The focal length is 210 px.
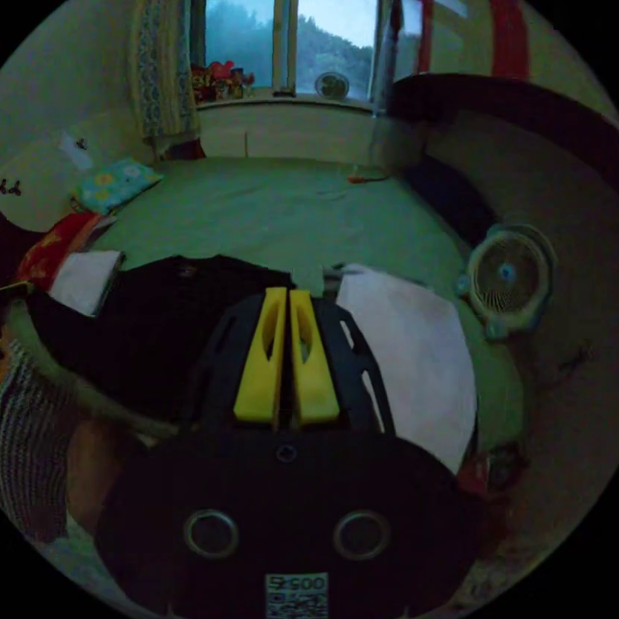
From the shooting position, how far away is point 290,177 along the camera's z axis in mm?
1586

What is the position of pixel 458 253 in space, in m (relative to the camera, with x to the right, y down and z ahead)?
(0.943, -0.335, 1.107)

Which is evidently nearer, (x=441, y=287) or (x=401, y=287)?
(x=401, y=287)

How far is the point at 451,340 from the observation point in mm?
541

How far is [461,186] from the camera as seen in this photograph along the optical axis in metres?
1.285

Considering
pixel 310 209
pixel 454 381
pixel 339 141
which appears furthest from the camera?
pixel 339 141

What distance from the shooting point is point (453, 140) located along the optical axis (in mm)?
1314

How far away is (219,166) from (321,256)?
5.925 feet

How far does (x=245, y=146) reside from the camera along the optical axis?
1.952 m

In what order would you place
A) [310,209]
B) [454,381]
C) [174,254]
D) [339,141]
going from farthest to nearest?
[339,141]
[310,209]
[174,254]
[454,381]

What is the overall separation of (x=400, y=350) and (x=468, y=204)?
4.972ft

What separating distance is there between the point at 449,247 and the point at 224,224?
4.557 feet

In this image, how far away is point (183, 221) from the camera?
41.88 inches

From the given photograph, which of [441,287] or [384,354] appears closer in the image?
[384,354]

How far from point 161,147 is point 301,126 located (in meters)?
1.870

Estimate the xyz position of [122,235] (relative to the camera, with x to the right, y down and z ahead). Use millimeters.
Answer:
(-1216, -467, 965)

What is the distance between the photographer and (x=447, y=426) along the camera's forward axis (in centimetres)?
41.2

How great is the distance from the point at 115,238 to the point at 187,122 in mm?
1836

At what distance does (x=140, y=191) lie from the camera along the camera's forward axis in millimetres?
1331

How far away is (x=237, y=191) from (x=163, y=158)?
1.890m

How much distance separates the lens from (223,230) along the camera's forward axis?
39.91 inches

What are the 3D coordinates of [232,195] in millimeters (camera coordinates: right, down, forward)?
(-552, -825, 1308)

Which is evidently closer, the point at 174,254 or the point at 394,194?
the point at 174,254
